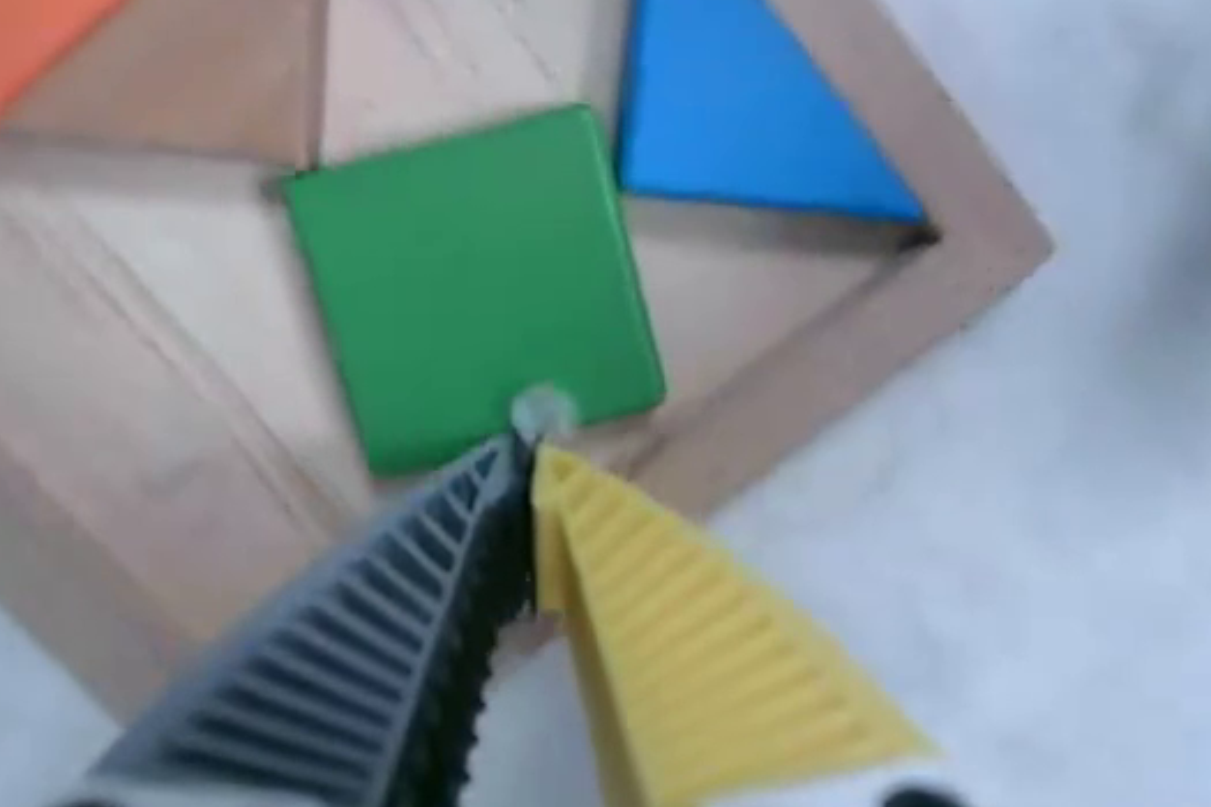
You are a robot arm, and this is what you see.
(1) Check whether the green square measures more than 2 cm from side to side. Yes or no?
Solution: yes
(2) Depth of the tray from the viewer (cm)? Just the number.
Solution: 11.4
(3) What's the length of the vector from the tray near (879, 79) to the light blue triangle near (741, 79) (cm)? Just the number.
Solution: 1.5
